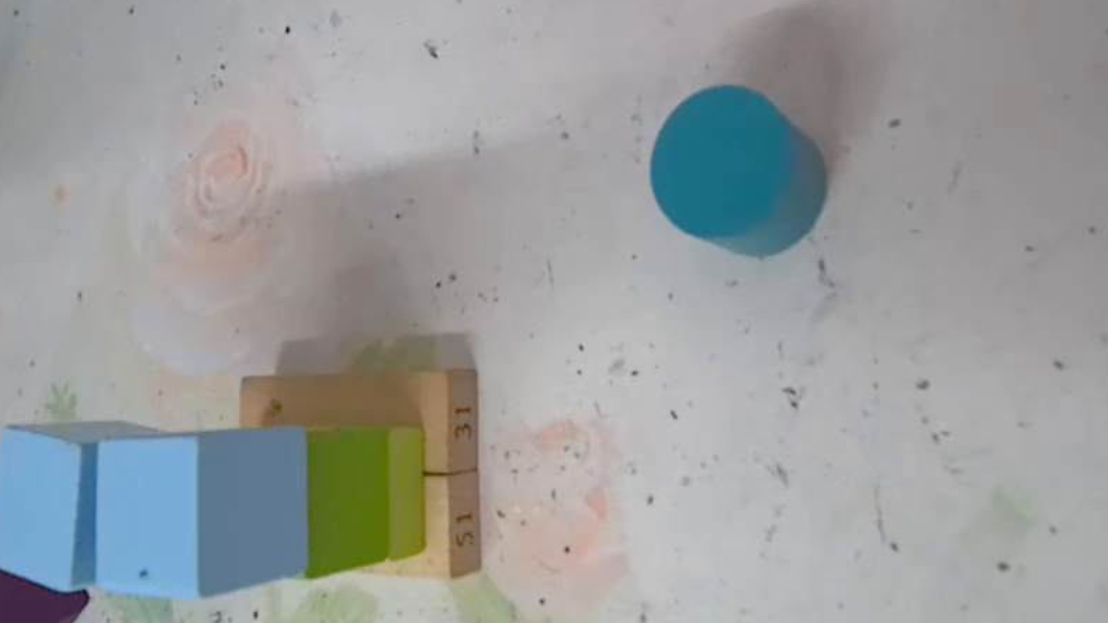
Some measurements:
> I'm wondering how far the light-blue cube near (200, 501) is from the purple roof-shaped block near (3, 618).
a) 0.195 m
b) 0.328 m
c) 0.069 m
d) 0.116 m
a) 0.195 m
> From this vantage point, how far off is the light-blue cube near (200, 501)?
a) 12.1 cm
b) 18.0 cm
b) 18.0 cm
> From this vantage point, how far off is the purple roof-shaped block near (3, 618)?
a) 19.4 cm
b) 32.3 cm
b) 32.3 cm
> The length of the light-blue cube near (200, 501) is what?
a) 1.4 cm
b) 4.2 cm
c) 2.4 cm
b) 4.2 cm
